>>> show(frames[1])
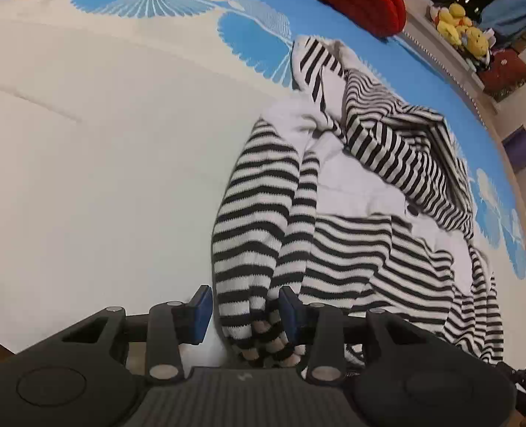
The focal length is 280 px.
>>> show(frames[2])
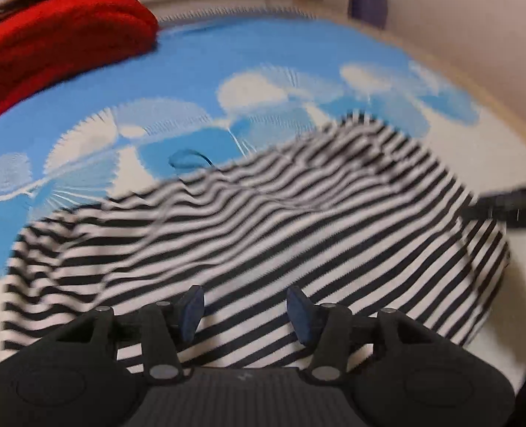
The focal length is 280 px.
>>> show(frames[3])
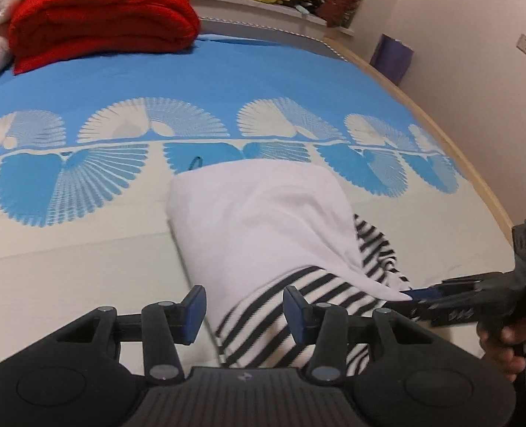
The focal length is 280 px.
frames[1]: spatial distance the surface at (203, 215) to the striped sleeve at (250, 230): 2in.
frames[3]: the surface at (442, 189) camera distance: 25in.
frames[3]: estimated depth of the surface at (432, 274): 17in.
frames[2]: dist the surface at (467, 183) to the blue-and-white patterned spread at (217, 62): 22in.
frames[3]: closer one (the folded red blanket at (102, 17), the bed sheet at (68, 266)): The bed sheet.
